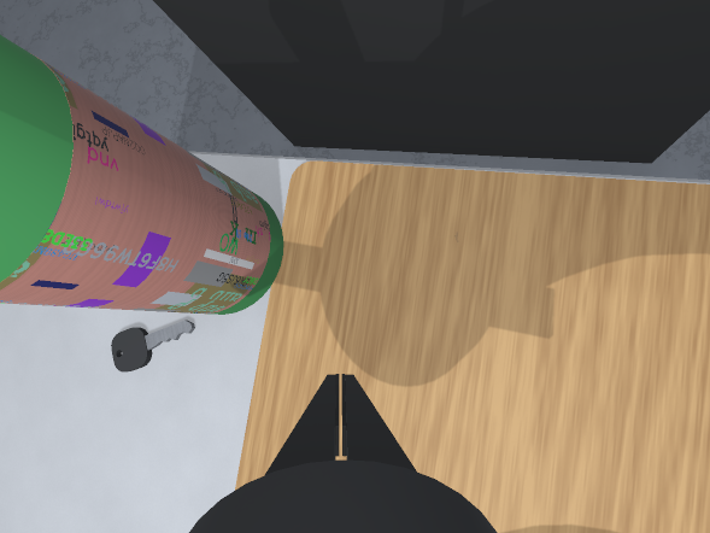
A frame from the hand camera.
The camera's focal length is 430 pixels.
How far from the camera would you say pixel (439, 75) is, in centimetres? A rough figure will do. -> Pixel (439, 75) sits about 59cm away.
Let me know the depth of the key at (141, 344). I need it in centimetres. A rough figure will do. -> 23cm from the camera.
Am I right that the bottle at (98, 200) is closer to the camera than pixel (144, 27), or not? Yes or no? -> Yes
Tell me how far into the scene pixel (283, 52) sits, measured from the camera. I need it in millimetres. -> It's 596mm away.
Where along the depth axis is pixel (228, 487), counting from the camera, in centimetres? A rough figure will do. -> 21cm, roughly.
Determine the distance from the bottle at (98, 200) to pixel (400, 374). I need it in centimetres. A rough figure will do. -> Around 13cm.
